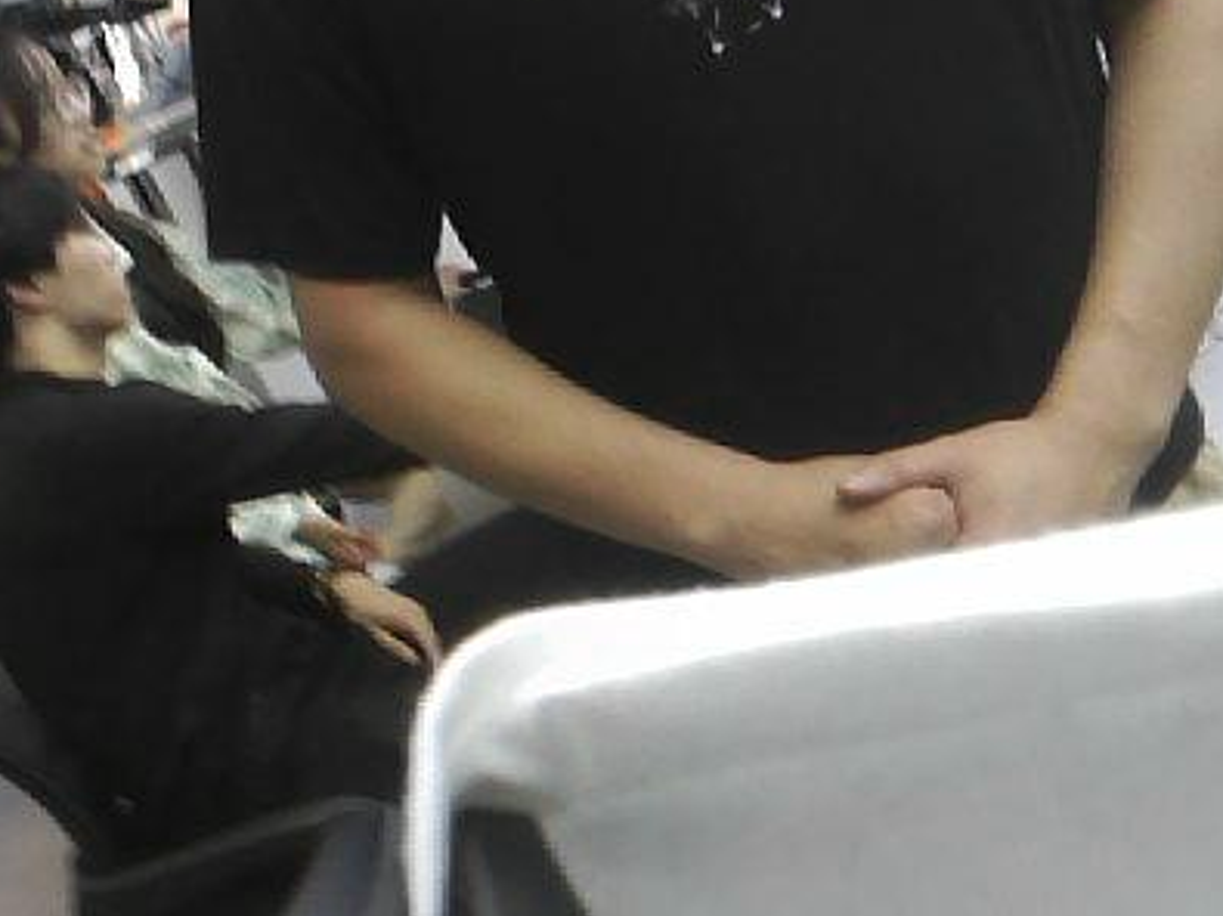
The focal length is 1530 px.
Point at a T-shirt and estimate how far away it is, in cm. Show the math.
Location: (757, 112)
Edge pixels: (205, 154), (1097, 154)
Size in the image = 1097 − 205 = 892 px
True size ≈ 46.2 cm
Depth = focal length × true size / size in the image = 1530 × 46.2 / 892 = 79.2 cm
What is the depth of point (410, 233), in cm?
82.4
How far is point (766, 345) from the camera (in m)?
0.811
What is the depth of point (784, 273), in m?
0.787
